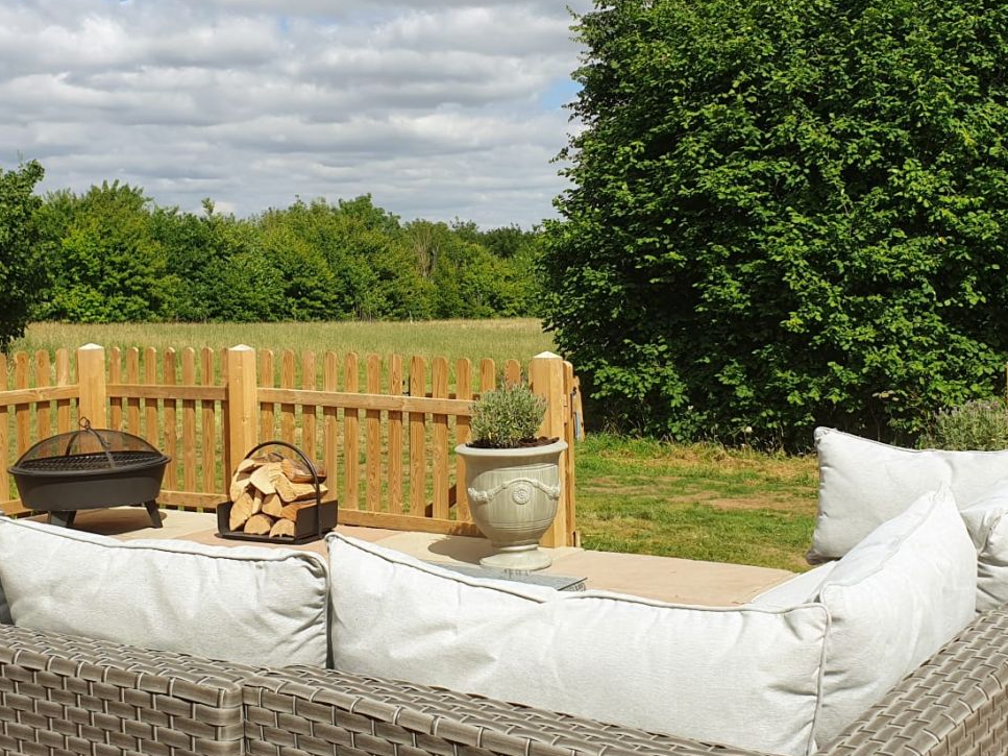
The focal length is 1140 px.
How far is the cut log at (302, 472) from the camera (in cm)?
689.8
